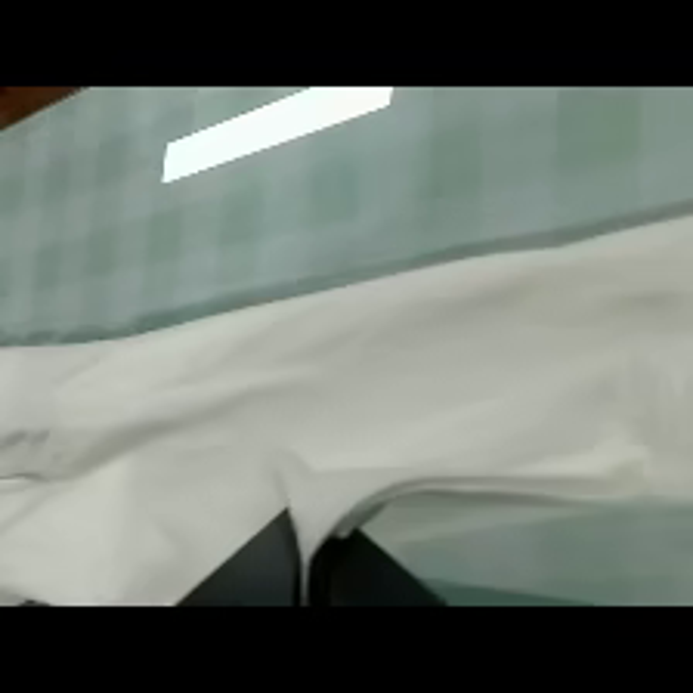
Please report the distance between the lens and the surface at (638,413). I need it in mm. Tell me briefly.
The surface at (638,413) sits 299 mm from the camera.
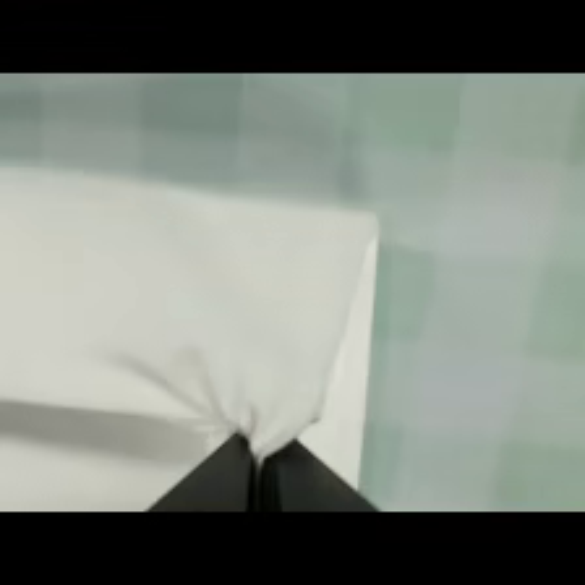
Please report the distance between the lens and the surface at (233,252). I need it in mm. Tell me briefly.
The surface at (233,252) sits 243 mm from the camera.
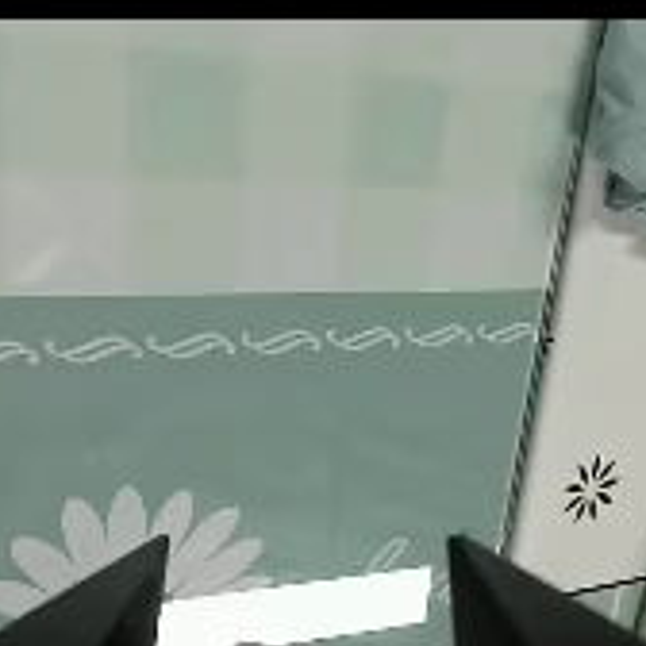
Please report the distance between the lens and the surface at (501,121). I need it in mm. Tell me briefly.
The surface at (501,121) sits 366 mm from the camera.
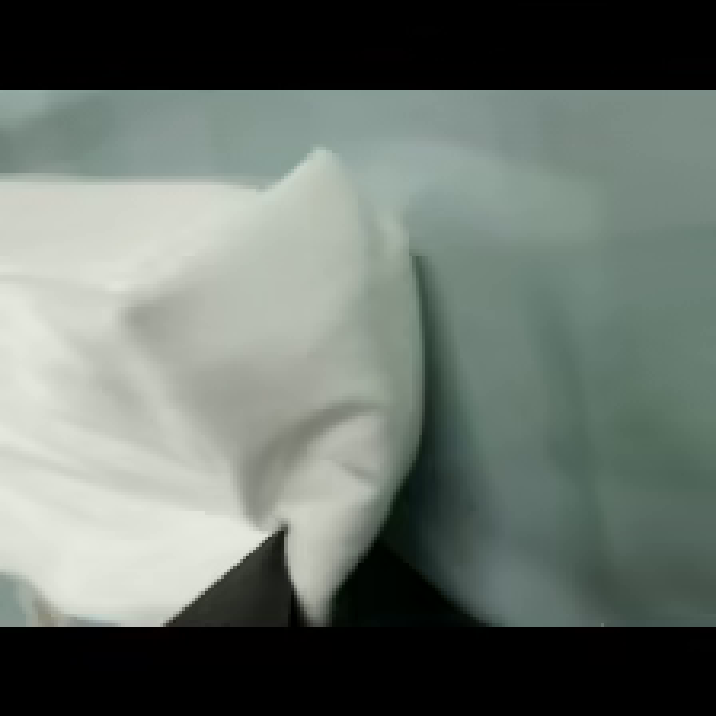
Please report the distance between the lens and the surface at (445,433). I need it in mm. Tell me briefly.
The surface at (445,433) sits 142 mm from the camera.
